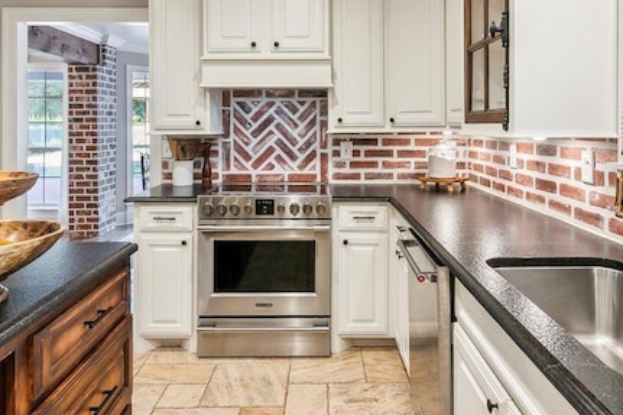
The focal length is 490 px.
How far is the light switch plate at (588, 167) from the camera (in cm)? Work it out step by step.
Edge pixels: (588, 150), (587, 183)
Physical size ~ 12.4 cm
Size in the image = sqrt((588 - 587)**2 + (183 - 150)**2) = 33 px
Depth = focal length * physical size / size in the image = 490 * 12.4 / 33 = 184.1 cm
